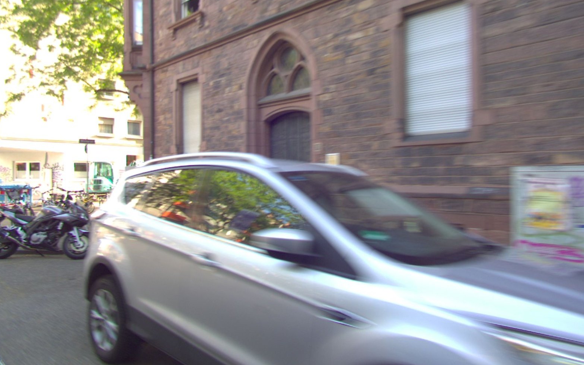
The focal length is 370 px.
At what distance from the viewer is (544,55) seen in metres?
4.76

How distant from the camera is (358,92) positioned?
255 inches

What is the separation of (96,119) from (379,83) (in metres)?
25.3

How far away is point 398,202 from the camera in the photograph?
2700mm

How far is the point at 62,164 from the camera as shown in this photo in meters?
24.6

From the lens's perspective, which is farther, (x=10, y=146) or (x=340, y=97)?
(x=10, y=146)

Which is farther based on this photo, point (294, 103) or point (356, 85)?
point (294, 103)

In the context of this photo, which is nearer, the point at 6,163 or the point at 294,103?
the point at 294,103

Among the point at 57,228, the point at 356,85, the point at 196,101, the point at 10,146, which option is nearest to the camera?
the point at 356,85

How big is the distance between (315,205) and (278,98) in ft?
16.1

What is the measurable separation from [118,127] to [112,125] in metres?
0.42

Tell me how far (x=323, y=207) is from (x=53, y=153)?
2688 centimetres

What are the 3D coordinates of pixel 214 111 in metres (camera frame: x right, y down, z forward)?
(-1.93, -1.71, 9.12)

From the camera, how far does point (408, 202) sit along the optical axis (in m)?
2.90

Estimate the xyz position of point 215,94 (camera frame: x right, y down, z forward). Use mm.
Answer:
(-1876, -2098, 9007)

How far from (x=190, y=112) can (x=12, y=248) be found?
502 centimetres

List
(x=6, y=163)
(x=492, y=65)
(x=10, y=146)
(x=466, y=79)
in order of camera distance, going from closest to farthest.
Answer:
(x=492, y=65), (x=466, y=79), (x=10, y=146), (x=6, y=163)

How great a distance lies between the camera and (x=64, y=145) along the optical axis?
24.6m

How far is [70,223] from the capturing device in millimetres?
7210

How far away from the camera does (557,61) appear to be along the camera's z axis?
4725 mm

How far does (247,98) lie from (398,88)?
11.8 ft

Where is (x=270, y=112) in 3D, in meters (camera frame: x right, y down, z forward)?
(-0.49, -1.53, 8.29)

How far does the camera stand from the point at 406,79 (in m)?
6.11
